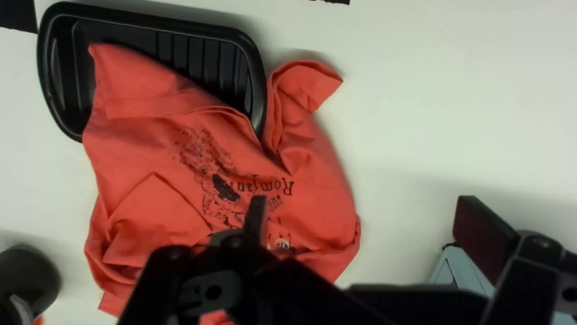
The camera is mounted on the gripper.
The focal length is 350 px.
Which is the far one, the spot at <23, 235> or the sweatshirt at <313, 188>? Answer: the spot at <23, 235>
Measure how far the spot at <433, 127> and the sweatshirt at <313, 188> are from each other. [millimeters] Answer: 147 mm
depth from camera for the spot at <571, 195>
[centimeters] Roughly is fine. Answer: 39 cm
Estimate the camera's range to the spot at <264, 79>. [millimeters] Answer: 357 mm
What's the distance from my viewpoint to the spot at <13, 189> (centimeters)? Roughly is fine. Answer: 50 cm
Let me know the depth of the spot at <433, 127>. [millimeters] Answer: 378 mm
